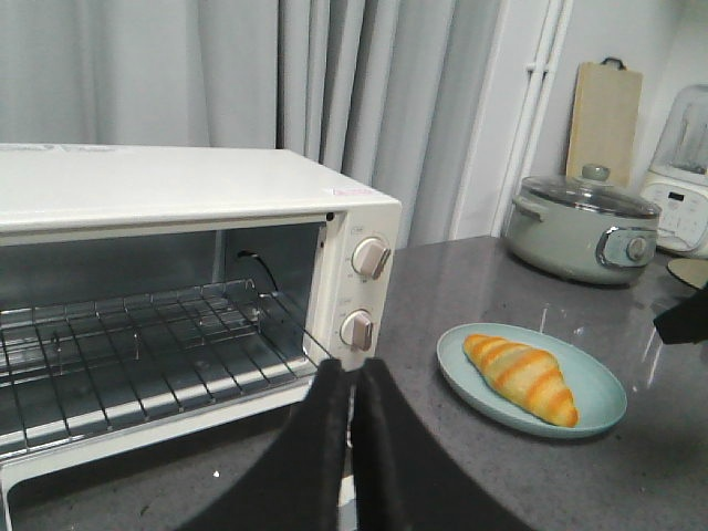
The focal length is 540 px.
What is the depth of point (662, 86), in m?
1.266
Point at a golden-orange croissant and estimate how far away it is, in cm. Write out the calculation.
Position in the image: (524, 373)
Edges: (466, 338), (573, 403)
Size in pixels = √((573 - 466)² + (403 - 338)²) = 125 px
Physical size ≈ 14.0 cm
Distance from the camera = focal length · physical size / size in pixels = 540 · 14.0 / 125 = 60.5 cm
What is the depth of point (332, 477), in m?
0.071
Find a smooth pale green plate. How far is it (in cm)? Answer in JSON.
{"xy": [601, 397], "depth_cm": 60.7}
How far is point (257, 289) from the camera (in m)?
0.583
